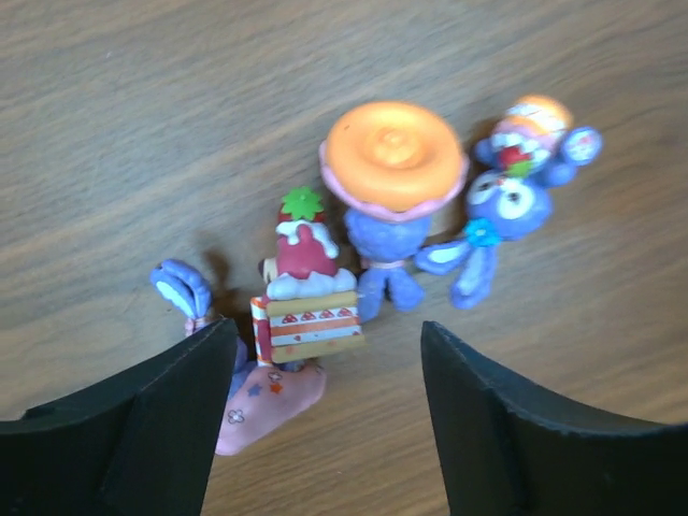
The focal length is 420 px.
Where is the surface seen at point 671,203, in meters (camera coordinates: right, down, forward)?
(0.168, -0.030, 0.218)

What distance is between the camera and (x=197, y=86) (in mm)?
191

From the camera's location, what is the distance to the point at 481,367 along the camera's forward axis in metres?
0.099

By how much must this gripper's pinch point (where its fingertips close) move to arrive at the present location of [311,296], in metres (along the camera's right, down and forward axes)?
(-0.008, -0.011, 0.019)

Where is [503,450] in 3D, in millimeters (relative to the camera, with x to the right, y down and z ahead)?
(26, 33, 72)

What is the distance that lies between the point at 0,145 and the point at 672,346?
36.1 centimetres

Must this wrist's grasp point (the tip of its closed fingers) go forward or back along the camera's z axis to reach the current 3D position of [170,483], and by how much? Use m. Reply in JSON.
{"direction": "back", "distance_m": 0.057}

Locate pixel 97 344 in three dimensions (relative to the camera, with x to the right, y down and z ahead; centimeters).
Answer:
(-13.0, 4.3, 21.3)

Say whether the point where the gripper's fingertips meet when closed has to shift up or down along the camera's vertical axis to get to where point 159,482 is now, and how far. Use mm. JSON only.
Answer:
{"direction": "down", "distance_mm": 22}

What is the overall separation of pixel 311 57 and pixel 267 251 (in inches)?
3.67

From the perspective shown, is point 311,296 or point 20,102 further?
point 20,102

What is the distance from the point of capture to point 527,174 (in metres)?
0.178

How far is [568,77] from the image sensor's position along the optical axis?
0.660 feet

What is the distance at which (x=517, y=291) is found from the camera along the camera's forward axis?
222 millimetres

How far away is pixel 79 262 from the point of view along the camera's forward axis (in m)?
0.204

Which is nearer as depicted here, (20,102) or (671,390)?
(20,102)

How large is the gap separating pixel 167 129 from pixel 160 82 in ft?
0.069

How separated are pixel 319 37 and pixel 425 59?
0.164 ft

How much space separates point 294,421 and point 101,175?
0.519 ft

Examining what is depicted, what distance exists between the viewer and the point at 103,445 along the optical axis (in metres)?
0.066

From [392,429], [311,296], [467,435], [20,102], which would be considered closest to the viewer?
[467,435]

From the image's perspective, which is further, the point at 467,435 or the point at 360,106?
the point at 360,106

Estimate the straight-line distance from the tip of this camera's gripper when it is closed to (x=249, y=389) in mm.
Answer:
50

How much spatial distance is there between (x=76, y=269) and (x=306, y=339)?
0.419 feet

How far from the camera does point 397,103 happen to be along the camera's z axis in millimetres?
180

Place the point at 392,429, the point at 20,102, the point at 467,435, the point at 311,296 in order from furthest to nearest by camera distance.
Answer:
the point at 392,429
the point at 20,102
the point at 311,296
the point at 467,435

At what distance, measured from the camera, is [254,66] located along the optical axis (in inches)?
7.53
